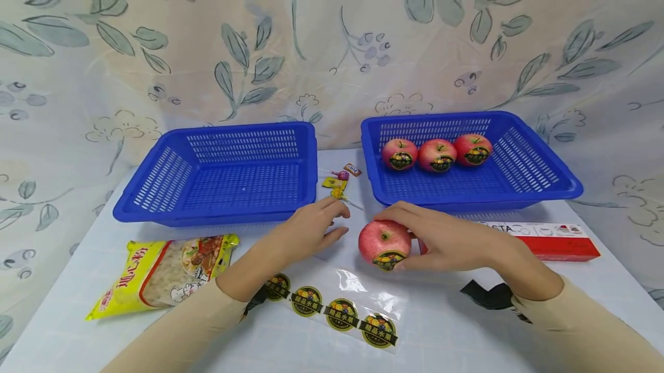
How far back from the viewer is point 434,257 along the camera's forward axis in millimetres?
311

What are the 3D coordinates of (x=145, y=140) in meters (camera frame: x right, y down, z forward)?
(-0.434, -0.120, 0.572)

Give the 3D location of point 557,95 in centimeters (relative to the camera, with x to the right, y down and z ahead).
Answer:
(48.5, -21.5, 51.9)

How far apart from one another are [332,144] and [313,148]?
163 millimetres

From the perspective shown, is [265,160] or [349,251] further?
[265,160]

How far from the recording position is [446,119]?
1.898 ft

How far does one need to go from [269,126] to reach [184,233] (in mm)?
314

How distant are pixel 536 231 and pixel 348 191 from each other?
0.35 metres

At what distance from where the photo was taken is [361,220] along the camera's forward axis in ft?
1.61

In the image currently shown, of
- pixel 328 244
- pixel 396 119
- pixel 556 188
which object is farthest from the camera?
pixel 396 119

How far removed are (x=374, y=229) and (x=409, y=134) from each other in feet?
1.09

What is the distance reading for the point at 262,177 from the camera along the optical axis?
1.915ft

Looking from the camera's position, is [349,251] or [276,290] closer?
[276,290]

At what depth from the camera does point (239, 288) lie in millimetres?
304

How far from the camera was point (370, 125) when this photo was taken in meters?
0.54

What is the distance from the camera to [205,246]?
0.43m

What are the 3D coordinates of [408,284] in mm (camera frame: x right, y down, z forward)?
(130, 180, 405)

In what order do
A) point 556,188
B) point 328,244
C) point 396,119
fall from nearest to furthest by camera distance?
point 328,244 → point 556,188 → point 396,119

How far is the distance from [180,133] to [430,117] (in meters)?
0.58

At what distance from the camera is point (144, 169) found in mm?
478

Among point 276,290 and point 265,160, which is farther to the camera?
point 265,160

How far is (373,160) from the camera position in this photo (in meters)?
0.46

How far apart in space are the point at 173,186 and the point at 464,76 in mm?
670
